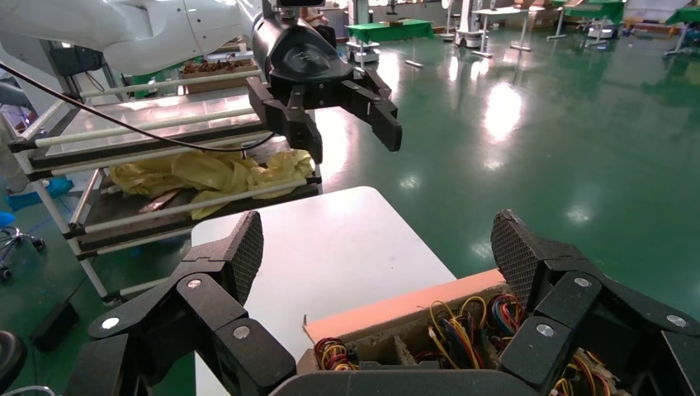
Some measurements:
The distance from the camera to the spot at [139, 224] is 146.5 cm.
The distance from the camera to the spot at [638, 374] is 9.1 cm.
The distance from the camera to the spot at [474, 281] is 44.0 cm.
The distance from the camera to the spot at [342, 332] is 39.7 cm.
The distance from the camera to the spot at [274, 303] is 72.8 cm.
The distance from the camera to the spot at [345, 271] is 79.5 cm.
